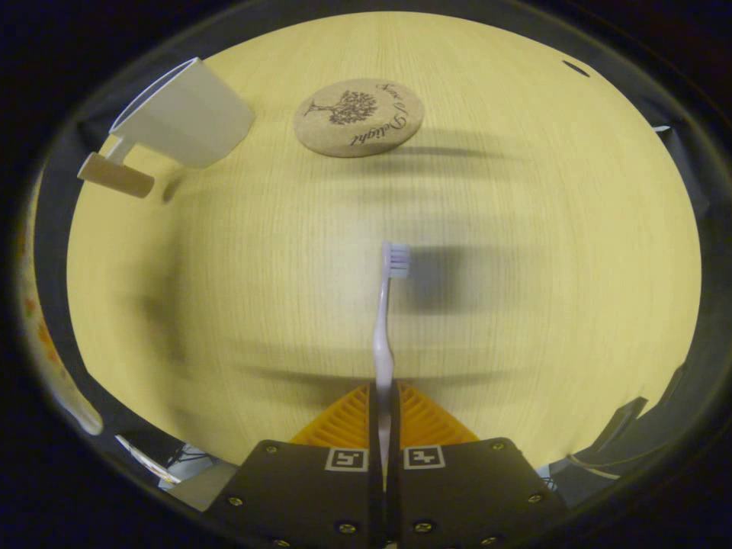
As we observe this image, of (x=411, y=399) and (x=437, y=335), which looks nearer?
(x=411, y=399)

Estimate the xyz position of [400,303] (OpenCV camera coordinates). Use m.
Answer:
(0.022, 0.020, 0.159)

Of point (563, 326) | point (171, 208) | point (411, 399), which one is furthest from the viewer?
point (171, 208)

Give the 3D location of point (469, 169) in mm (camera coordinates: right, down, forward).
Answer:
(71, -86, 154)

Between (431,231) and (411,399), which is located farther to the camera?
(431,231)

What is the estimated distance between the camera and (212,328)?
0.175 metres

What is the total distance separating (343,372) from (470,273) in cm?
11.5

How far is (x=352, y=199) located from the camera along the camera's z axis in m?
0.163

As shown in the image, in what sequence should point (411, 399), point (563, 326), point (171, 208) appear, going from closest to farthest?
1. point (411, 399)
2. point (563, 326)
3. point (171, 208)

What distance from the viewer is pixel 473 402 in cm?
15.2

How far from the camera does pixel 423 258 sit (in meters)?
0.158

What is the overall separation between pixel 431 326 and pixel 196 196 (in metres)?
0.232

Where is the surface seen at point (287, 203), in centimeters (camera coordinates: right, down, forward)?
(-5.6, -5.8, 16.8)

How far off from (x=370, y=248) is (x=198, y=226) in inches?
5.92

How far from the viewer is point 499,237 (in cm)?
15.2

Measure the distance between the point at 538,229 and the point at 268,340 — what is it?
0.217 m

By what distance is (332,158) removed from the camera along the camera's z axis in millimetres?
166

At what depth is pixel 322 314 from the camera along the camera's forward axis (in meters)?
0.164

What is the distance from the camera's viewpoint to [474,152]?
0.153 m

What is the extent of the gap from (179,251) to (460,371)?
0.258 metres

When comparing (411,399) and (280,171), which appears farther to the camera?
(280,171)

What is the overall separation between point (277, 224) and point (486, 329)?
16.7 centimetres

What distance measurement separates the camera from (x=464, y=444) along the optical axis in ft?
0.214
